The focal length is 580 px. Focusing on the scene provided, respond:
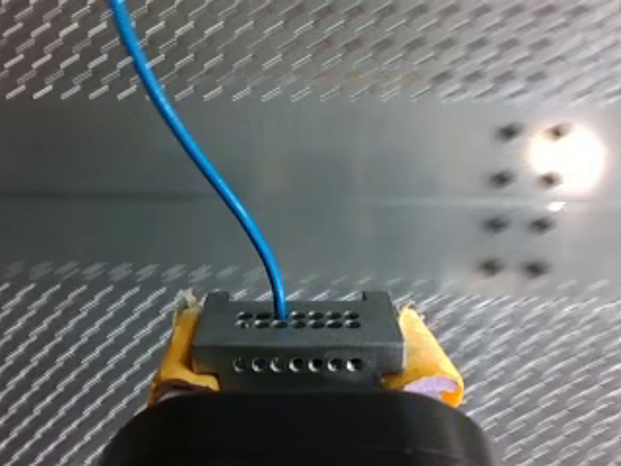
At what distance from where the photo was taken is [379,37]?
1.271 ft

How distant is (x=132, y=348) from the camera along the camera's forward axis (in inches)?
17.12

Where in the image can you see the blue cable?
(195, 154)

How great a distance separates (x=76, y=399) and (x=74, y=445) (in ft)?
0.130

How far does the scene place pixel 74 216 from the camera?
0.418 metres

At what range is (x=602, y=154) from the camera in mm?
396

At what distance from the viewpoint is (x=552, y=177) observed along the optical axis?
40.0 centimetres

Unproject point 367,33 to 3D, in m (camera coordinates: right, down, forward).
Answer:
(0.037, -0.130, 0.388)

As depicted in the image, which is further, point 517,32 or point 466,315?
point 466,315

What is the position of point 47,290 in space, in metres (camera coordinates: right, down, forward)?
(-0.196, 0.043, 0.429)

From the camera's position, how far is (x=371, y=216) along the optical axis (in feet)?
1.345

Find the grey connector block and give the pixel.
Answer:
(301,329)

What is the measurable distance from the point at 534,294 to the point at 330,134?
7.11 inches

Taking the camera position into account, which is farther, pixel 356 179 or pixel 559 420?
pixel 559 420

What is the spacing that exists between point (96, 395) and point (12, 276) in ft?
0.359

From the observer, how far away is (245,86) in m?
0.397

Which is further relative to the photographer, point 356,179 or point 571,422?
point 571,422

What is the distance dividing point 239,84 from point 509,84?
0.177 metres

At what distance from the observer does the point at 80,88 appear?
40.2 centimetres
